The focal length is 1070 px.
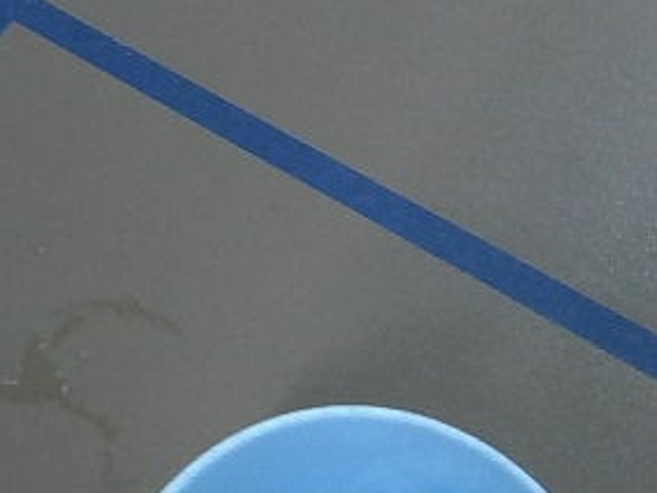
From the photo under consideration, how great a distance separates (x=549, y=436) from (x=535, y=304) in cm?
3.2

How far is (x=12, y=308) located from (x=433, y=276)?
0.105m

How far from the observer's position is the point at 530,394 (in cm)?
25.1

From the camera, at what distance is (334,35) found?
0.967ft

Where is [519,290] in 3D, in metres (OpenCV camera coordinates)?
(0.046, 0.011, 0.262)

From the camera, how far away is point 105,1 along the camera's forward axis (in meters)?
0.302

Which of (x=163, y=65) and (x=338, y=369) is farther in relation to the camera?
(x=163, y=65)

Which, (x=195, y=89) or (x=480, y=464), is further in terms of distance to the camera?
(x=195, y=89)

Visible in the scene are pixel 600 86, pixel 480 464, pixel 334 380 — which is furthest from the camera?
pixel 600 86

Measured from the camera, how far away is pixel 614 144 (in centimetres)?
27.8

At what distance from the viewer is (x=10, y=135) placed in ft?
0.932

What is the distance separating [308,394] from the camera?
25.2cm

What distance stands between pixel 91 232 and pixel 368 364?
79 millimetres

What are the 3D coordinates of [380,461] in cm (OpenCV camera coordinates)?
(0.9, 3.7, 18.3)

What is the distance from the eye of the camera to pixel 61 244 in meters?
0.270

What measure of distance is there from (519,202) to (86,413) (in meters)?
0.119

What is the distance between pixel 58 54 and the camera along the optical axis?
29.5 centimetres

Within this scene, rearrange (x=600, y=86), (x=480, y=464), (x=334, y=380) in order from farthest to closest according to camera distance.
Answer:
1. (x=600, y=86)
2. (x=334, y=380)
3. (x=480, y=464)

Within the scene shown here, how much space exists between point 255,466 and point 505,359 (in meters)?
0.096

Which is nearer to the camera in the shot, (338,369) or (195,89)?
(338,369)

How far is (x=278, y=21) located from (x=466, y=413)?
0.397ft

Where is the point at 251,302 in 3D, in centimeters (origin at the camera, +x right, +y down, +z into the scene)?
(-1.9, 1.4, 26.2)

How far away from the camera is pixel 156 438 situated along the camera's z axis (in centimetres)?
24.8
